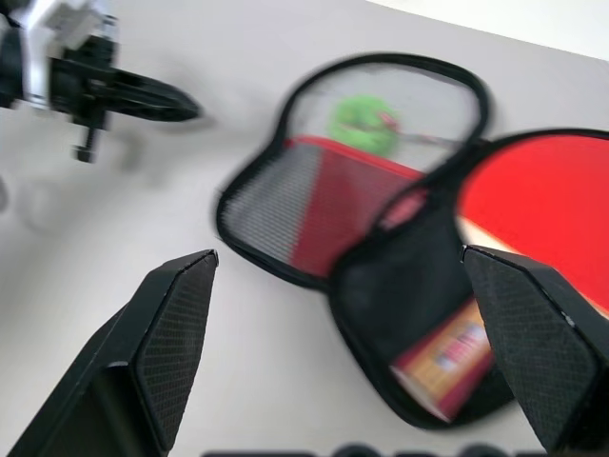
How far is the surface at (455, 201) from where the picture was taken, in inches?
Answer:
approx. 10.4 in
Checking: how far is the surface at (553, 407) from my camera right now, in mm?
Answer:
approx. 69 mm
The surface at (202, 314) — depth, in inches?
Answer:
approx. 3.7 in
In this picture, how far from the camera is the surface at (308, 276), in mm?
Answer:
approx. 250 mm
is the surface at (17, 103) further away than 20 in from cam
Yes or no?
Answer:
no
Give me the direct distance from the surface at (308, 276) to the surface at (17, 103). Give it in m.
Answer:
approx. 0.244 m
